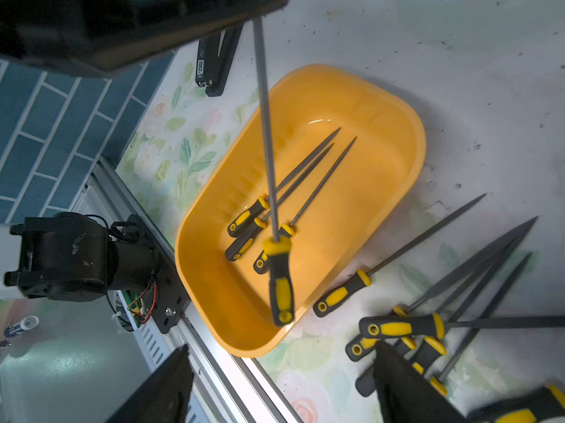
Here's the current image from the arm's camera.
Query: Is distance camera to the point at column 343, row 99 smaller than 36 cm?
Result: yes
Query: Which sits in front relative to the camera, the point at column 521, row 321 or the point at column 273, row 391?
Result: the point at column 521, row 321
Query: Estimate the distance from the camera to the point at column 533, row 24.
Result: approximately 22 cm
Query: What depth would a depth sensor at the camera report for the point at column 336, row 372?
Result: approximately 23 cm
